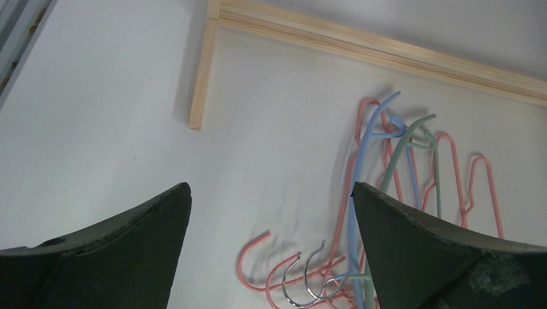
Find the depth of the spot at pixel 253,261. A rough figure will do.
=> roughly 0.30 m
What depth does the camera see the spot at pixel 520,104 at? A rough figure will do.
=> roughly 0.44 m
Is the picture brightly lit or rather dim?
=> Rather dim
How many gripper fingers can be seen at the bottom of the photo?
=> Two
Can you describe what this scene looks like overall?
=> A pile of tangled plastic hangers in pink, blue and green, some with metal hooks, lies on a pale flat surface. A light wooden frame runs along the top of the view, with a shorter piece coming down from it. Two dark gripper fingers reach in from the bottom corners.
